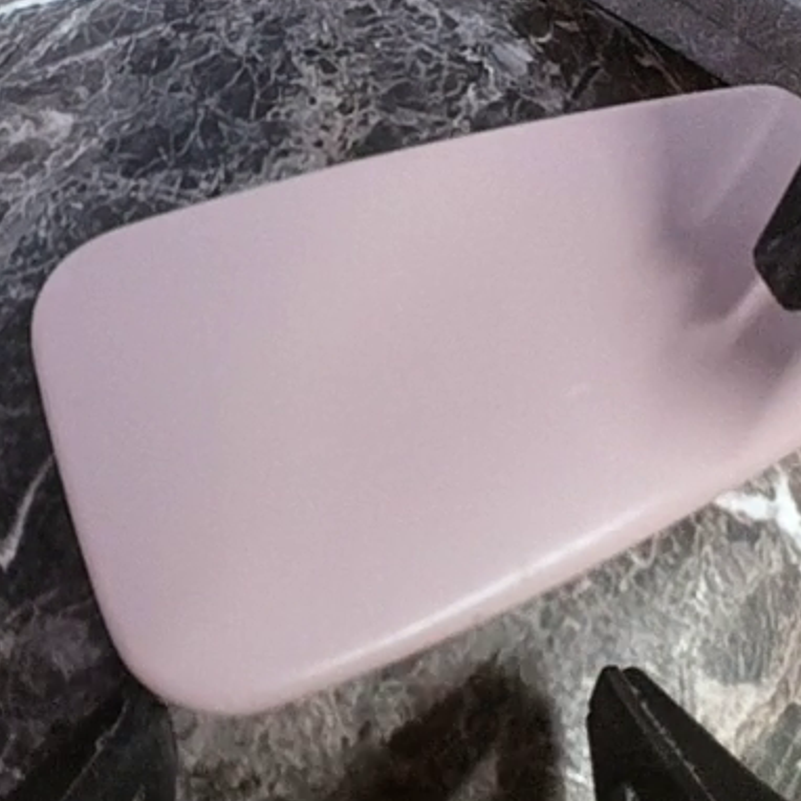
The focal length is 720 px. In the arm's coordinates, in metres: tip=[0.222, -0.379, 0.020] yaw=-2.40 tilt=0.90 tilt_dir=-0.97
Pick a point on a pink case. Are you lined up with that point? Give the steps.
Pink case: at (374, 397)
Going straight down, the gripper lands at: (374, 709)
Error right in the image ≈ -0.004 m
Error up in the image ≈ 0.040 m
Image right, in the arm's axes = (cos(yaw), sin(yaw)) = (cos(-2.40), sin(-2.40)) = (-0.737, -0.675)
Image up, in the arm's axes = (-sin(yaw), cos(yaw)) = (0.675, -0.737)
Move = error right · image right + error up · image up = -0.004 · (-0.737, -0.675) + 0.040 · (0.675, -0.737) = (0.030, -0.027) m
New position = tip + move = (0.222, -0.379) + (0.030, -0.027) = (0.252, -0.406) m
Distance to move = √(0.030² + (-0.027)²) = 0.040 m
Lined up (within 0.02 m)? 0.040 ≥ 0.02, so no
